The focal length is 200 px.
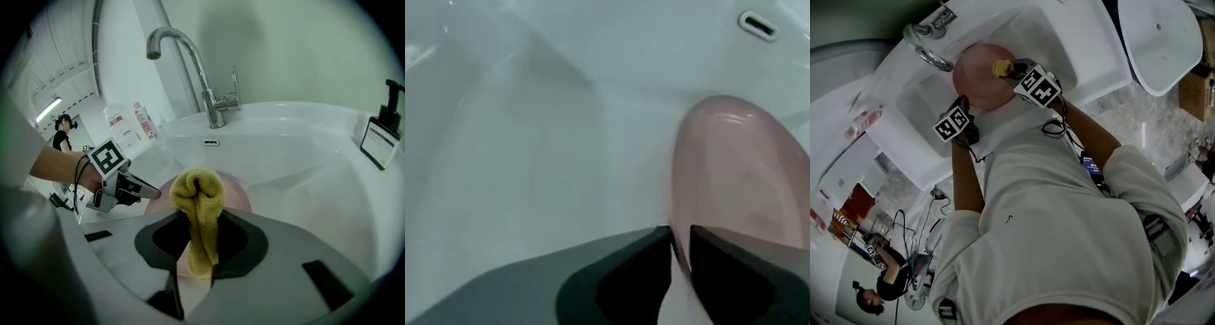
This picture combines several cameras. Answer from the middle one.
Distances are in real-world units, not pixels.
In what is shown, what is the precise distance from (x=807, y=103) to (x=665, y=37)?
252 mm

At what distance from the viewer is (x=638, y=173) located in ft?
0.59

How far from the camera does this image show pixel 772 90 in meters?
0.18

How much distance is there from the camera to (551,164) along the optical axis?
0.559ft

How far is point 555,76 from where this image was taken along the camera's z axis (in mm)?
184

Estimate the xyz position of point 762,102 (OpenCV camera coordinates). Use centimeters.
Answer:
(19.6, -7.5, 19.2)

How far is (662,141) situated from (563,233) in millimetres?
121

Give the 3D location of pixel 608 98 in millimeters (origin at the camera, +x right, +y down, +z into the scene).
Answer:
(-1, -63, 193)

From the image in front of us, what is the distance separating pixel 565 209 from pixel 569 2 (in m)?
0.16

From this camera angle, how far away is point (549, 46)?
166 millimetres

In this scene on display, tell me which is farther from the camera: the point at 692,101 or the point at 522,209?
the point at 692,101

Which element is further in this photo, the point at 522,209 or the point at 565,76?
the point at 565,76

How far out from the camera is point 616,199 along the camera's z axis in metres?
0.17

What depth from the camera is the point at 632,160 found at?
183mm

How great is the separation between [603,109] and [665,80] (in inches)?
2.73

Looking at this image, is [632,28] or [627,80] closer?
[632,28]

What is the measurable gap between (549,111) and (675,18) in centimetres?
13.7

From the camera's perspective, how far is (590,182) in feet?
0.56

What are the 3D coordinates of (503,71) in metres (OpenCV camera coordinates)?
(-0.102, -0.079, 0.175)

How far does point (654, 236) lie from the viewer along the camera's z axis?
0.10 m

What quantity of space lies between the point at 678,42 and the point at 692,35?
1.5 centimetres
